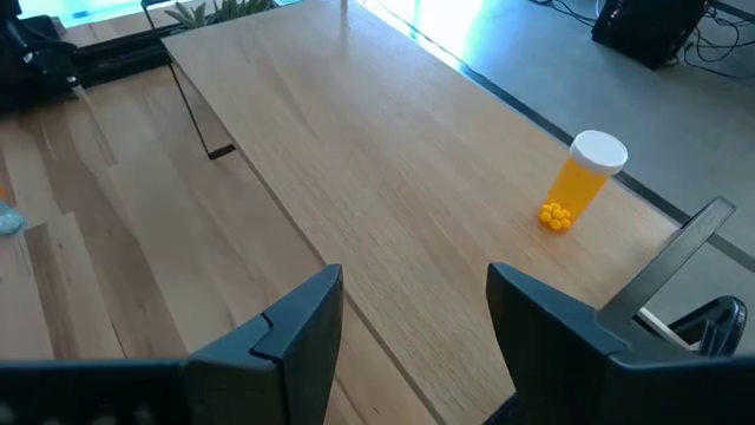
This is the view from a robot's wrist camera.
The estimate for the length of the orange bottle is 2.5 inches.
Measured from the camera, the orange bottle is 8.0 inches away.
